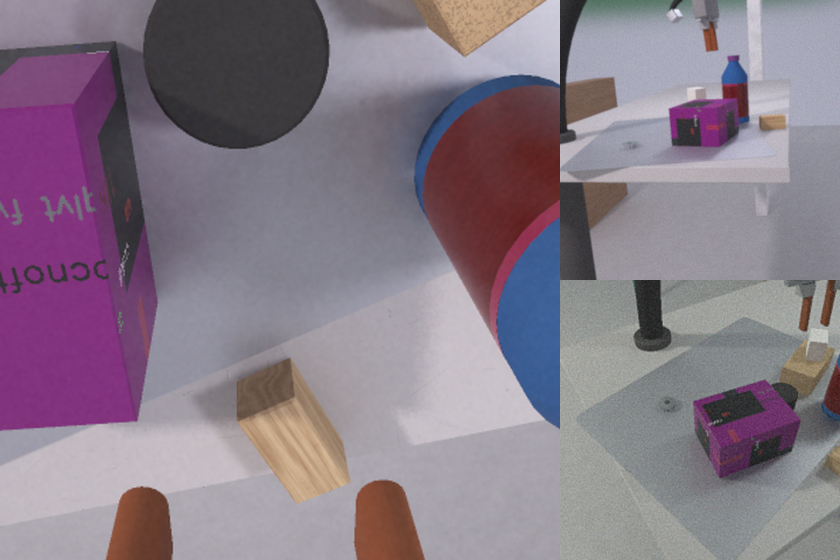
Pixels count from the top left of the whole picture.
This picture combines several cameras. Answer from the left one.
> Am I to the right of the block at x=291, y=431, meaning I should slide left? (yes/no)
No.
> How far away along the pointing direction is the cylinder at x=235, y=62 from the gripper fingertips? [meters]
0.145 m.
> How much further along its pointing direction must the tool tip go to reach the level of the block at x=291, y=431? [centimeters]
16.4 cm.
